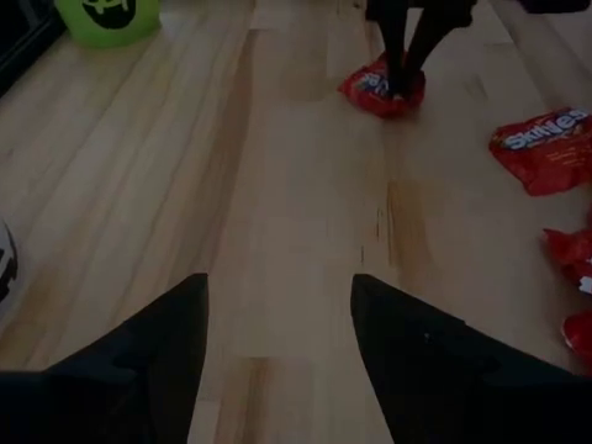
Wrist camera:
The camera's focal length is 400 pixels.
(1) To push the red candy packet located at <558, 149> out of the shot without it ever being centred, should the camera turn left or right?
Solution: left
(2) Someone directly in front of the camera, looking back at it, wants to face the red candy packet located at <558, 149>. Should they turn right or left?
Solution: left
